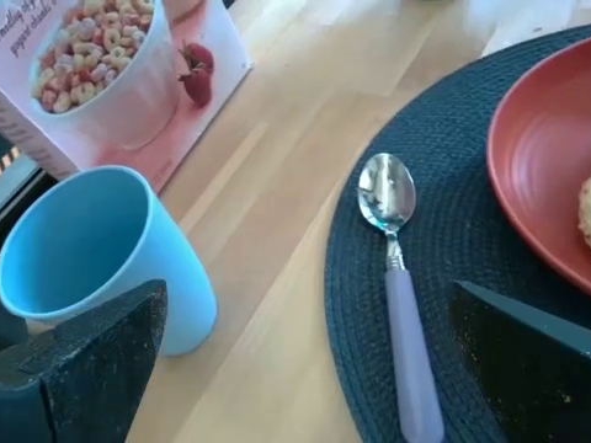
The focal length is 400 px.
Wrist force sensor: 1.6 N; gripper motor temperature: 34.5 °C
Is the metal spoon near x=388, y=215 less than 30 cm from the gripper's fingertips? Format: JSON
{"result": true}
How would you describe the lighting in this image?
Bright, apparently natural light
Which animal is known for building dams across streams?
The beaver
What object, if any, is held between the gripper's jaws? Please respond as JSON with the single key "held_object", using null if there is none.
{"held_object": null}
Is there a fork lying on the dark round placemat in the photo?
No, there is no fork visible on the placemat.
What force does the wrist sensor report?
The wrist sensor reports a force of 1.6 N.
